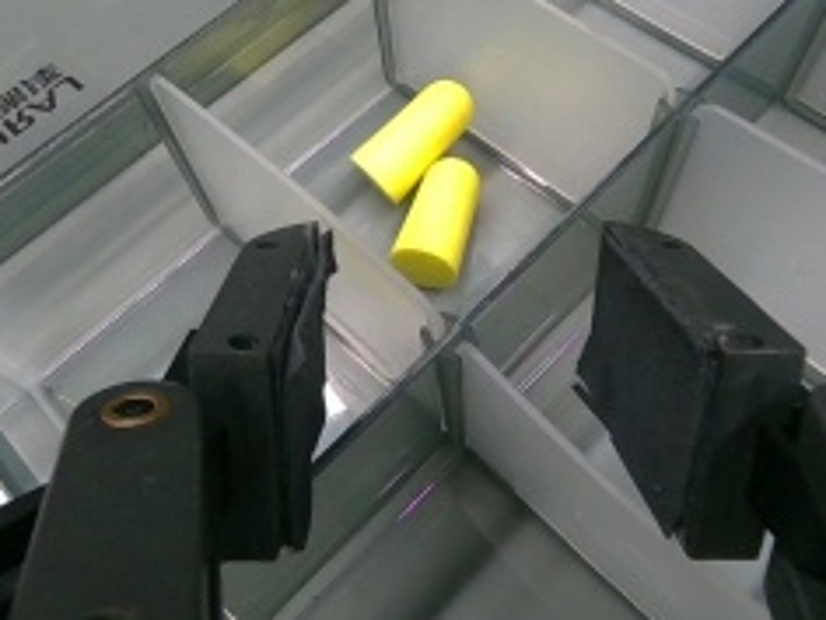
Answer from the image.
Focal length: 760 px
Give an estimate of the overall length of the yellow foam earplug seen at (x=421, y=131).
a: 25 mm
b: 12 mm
a
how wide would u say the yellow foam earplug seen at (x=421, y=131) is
10 mm
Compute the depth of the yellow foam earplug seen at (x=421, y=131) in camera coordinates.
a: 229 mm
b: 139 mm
b
